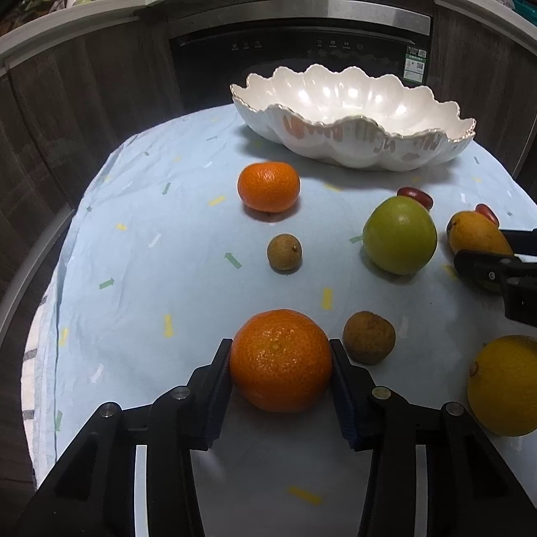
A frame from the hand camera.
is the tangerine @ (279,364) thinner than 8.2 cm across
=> yes
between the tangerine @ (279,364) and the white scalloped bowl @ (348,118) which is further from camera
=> white scalloped bowl
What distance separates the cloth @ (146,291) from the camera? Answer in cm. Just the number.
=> 16
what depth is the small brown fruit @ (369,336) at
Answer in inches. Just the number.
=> 4
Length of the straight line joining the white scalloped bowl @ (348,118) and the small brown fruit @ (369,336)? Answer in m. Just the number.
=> 0.14
